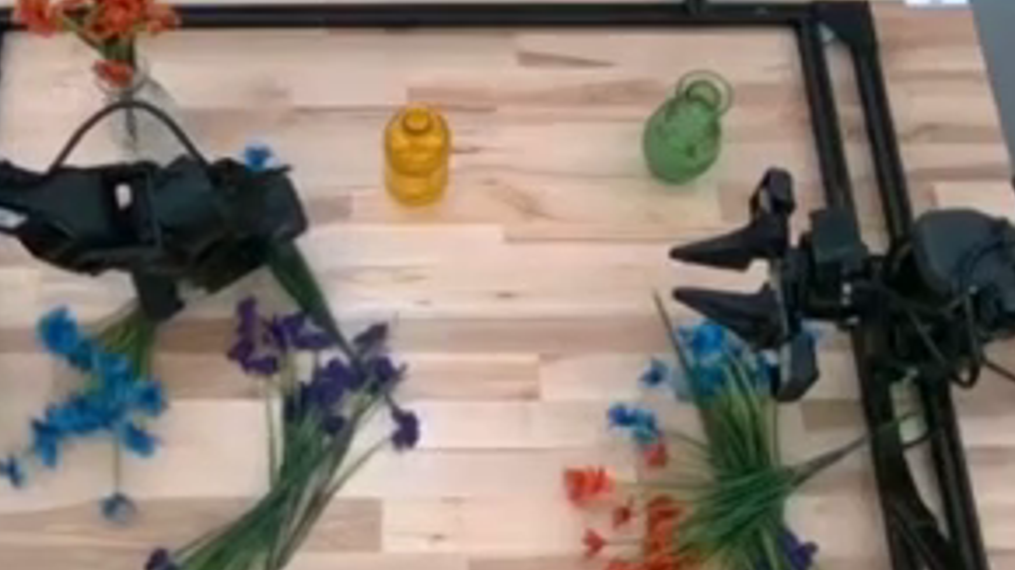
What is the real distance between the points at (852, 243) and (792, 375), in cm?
10.4
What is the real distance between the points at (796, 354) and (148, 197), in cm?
50.2
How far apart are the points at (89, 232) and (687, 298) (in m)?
0.457
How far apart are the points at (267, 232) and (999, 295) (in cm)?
57.9
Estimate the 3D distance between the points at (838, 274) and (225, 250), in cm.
49.9
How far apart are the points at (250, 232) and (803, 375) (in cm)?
47.4
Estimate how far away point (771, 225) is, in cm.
87.3
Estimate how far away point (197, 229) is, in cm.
88.2
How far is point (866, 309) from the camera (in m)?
0.845
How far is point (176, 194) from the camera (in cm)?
87.6
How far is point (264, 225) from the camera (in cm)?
97.8
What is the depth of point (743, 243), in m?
0.876
